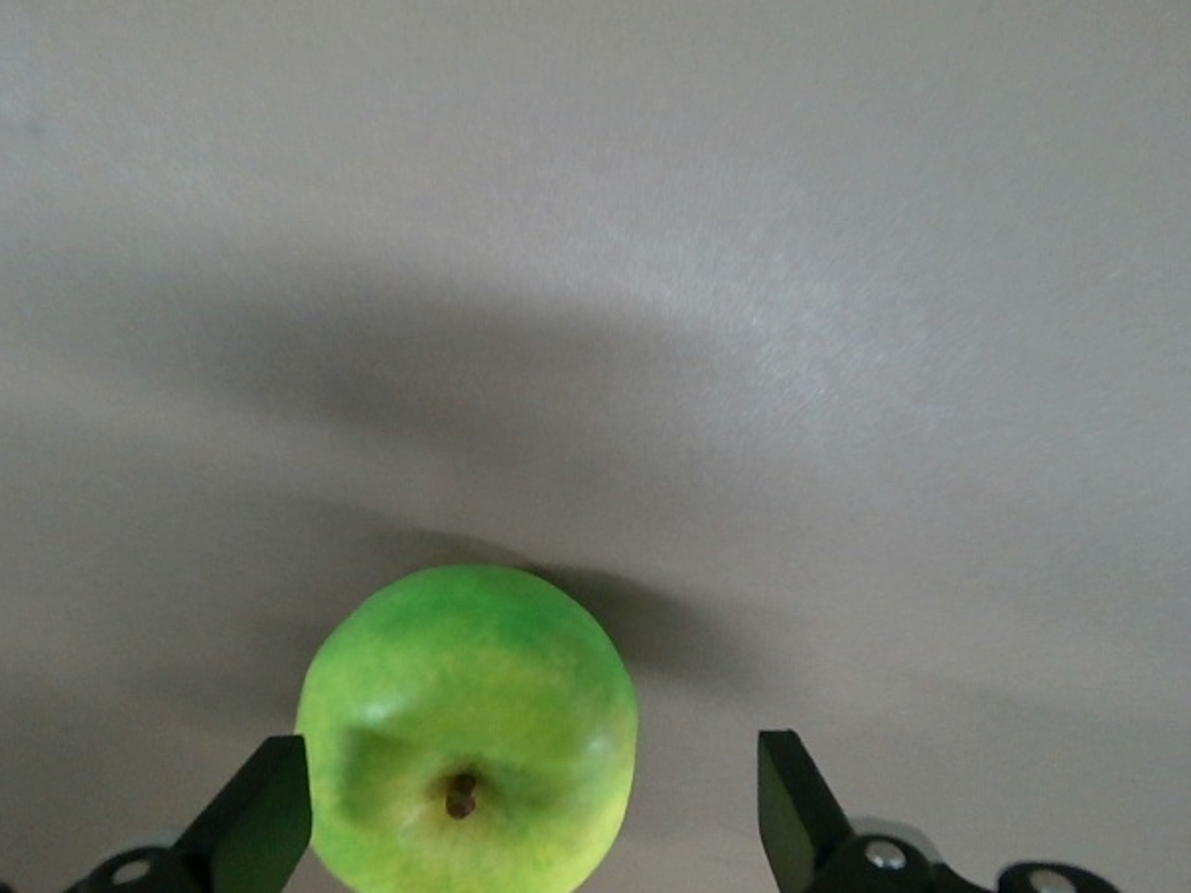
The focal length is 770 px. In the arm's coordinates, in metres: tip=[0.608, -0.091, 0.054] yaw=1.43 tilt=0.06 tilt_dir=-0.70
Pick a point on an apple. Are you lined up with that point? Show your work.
Apple: pixel (468, 718)
Spot straight below the gripper: (534, 748)
Error right in the image: about -0.013 m
Error up in the image: about 0.011 m
Image right, in the arm's axes = (cos(yaw), sin(yaw)) = (cos(1.43), sin(1.43)) = (0.140, 0.990)
Image up, in the arm's axes = (-sin(yaw), cos(yaw)) = (-0.990, 0.140)
Move = error right * image right + error up * image up = -0.013 * (0.140, 0.990) + 0.011 * (-0.990, 0.140) = (-0.013, -0.011) m
Goal = tip + move = (0.608, -0.091) + (-0.013, -0.011) = (0.595, -0.102) m
Distance to move = sqrt((-0.013)^2 + (-0.011)^2) = 0.017 m
Lined up (within 0.02 m)? 0.017 < 0.02, so yes
